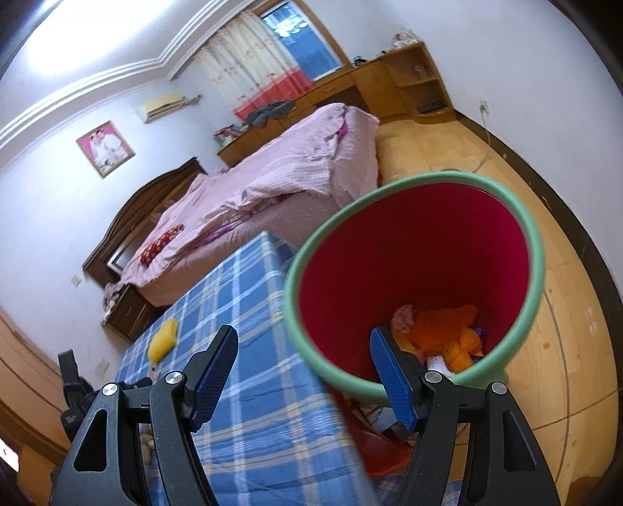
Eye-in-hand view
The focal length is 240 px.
Question: From where this photo was taken, how far away is point (200, 144)?
(a) 211 centimeters
(b) 302 centimeters
Answer: (b)

Question: What's the distance between point (238, 322) and point (468, 319)?
(a) 8 centimeters
(b) 16 centimeters
(c) 35 centimeters
(d) 4 centimeters
Answer: (c)

Question: Pick the nearer of point (203, 253) and point (238, 322).
(a) point (238, 322)
(b) point (203, 253)
Answer: (a)

Question: Now find how far point (200, 144) is from point (147, 283).
(a) 456 centimeters
(b) 137 centimeters
(c) 250 centimeters
Answer: (c)

Question: Estimate the camera's range to point (403, 322).
(a) 37 centimeters
(b) 62 centimeters
Answer: (a)

Question: How far into the scene is point (468, 319), counting from the camera?
(a) 48 centimeters
(b) 21 centimeters
(c) 32 centimeters
(d) 14 centimeters
Answer: (c)

Question: Find the depth of point (147, 283).
(a) 150 centimeters
(b) 89 centimeters
Answer: (a)

